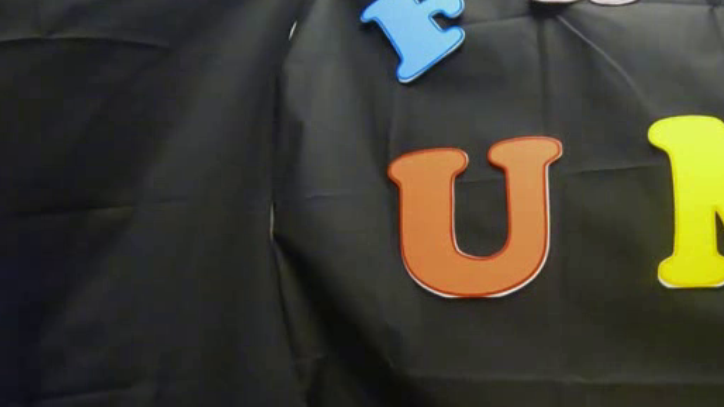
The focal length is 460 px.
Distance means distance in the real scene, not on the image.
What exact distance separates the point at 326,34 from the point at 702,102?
795 mm

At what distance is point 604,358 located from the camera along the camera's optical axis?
541 mm

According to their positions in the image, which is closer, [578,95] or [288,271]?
[578,95]

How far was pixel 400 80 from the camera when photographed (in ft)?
2.903

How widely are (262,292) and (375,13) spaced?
2.327ft

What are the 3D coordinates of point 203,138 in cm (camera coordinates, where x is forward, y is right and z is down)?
(89.5, -33.6, -16.6)

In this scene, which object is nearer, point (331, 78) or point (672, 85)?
point (672, 85)

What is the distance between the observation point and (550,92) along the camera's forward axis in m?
0.692

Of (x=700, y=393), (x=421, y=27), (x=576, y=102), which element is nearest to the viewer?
(x=700, y=393)

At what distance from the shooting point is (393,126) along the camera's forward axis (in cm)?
87.0

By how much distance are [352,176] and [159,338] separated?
49.9cm

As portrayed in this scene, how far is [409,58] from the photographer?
876mm

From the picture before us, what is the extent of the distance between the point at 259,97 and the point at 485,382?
808mm

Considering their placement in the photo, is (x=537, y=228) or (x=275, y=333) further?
(x=275, y=333)

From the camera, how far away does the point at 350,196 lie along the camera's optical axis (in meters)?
0.864

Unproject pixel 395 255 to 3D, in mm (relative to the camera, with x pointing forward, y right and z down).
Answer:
(804, 60, 105)

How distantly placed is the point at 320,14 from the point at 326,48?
0.138m

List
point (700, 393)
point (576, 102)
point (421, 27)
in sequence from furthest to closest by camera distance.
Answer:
point (421, 27) > point (576, 102) > point (700, 393)

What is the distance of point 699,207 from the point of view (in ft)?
1.630

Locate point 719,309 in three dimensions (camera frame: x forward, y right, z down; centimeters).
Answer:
(45.0, 47.5, 14.1)

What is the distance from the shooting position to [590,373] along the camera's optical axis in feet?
1.798

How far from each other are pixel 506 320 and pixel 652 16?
0.656 metres

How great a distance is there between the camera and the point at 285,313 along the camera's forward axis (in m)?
0.910
